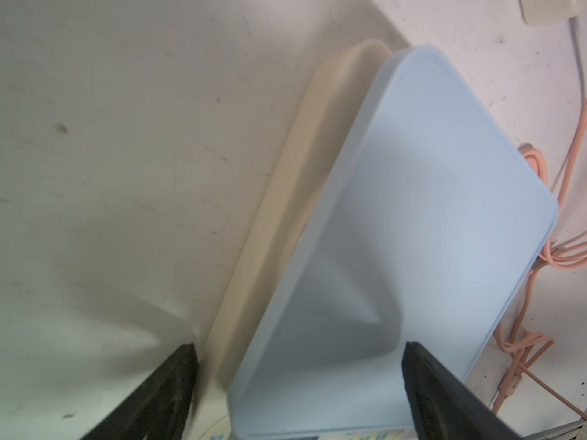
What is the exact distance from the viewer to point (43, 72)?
62 millimetres

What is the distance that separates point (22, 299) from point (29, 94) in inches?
2.10

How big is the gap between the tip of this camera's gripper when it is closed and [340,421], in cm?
2.9

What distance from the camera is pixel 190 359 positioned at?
92mm

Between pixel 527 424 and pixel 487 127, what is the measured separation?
48.2 centimetres

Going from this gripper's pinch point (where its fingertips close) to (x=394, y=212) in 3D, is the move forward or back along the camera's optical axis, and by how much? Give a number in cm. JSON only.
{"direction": "back", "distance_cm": 1.9}

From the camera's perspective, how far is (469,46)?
107mm

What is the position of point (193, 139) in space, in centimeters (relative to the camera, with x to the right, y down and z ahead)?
(-3.1, -2.4, 7.8)

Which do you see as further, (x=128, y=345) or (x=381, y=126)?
(x=128, y=345)

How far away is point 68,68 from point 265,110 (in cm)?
5.1

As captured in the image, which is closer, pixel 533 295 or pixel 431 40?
pixel 431 40

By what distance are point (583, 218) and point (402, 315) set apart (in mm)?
255

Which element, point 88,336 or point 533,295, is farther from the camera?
point 533,295

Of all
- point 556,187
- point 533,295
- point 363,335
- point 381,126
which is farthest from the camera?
point 533,295

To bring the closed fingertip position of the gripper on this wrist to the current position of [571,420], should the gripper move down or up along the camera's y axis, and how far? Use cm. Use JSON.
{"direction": "down", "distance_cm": 31.5}

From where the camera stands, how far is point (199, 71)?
0.073 meters

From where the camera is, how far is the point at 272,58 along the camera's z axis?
79 mm

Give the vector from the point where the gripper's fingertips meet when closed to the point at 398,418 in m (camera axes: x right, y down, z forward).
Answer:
(0.045, 0.036, 0.017)

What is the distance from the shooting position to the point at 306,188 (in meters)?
0.078

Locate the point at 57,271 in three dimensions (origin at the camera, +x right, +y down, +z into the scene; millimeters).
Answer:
(-69, 14, 75)

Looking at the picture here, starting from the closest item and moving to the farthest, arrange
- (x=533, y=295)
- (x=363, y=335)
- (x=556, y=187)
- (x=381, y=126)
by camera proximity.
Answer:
(x=381, y=126) < (x=363, y=335) < (x=556, y=187) < (x=533, y=295)

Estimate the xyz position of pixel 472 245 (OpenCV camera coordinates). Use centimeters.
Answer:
(7.3, 1.0, 9.7)

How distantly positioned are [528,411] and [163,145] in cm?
51.2

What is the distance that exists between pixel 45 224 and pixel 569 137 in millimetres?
282

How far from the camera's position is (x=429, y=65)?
6.6cm

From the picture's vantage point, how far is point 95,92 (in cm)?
6.7

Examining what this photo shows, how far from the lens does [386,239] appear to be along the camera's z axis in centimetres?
7.8
